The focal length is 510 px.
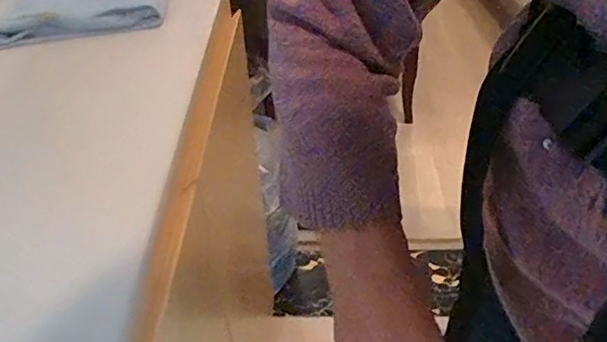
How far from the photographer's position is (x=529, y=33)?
0.253 meters

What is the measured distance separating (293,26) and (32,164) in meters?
0.434

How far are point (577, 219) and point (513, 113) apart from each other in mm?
57

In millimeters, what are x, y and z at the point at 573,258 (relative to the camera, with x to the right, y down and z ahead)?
(126, 41, 252)

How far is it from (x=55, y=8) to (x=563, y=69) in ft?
1.788

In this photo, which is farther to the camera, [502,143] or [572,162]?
[502,143]

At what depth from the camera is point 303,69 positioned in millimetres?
282

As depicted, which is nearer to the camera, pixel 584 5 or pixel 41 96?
pixel 584 5

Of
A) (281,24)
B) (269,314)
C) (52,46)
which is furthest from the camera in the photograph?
(269,314)

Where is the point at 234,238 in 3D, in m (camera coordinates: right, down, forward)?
(-0.115, 0.111, 0.863)

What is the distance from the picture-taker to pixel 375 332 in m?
0.267

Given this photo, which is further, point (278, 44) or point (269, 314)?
point (269, 314)

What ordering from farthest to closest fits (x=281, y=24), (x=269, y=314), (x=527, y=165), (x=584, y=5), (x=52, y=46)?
1. (x=269, y=314)
2. (x=52, y=46)
3. (x=281, y=24)
4. (x=527, y=165)
5. (x=584, y=5)

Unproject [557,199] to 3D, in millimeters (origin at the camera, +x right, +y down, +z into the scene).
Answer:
(119, 13, 248)

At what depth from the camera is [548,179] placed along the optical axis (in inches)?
9.84

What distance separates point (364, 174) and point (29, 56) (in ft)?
1.414

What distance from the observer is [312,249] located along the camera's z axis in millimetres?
1236

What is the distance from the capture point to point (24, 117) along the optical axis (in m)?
0.536

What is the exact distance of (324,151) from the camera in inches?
11.05

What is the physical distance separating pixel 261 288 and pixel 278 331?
0.098m

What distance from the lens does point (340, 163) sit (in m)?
0.279

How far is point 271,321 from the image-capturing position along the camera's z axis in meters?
1.084

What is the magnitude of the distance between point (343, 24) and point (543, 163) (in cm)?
12.1
